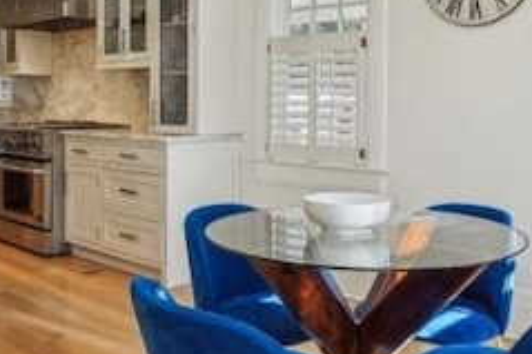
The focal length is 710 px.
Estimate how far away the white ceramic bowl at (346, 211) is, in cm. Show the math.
Endpoints: (303, 210), (391, 210)
True span ~ 27.2 cm
Apparent span = 391 - 303 = 88 px
Distance = focal length * true span / apparent span = 710 * 27.2 / 88 = 219.5 cm
